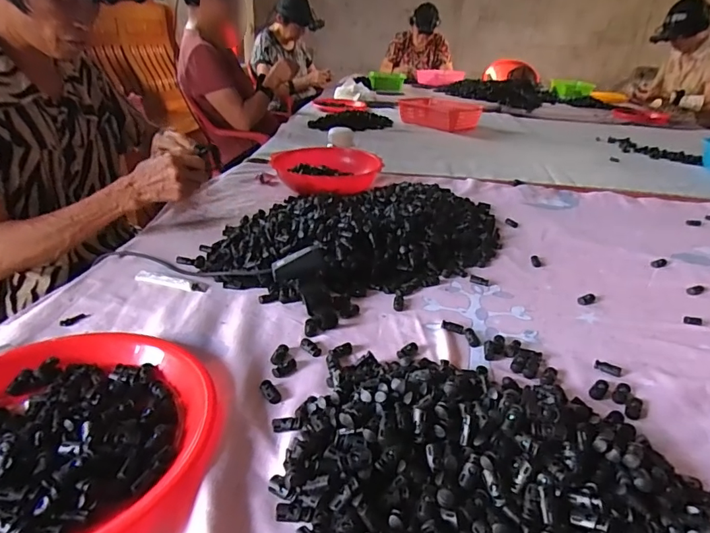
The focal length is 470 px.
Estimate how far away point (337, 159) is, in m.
1.008
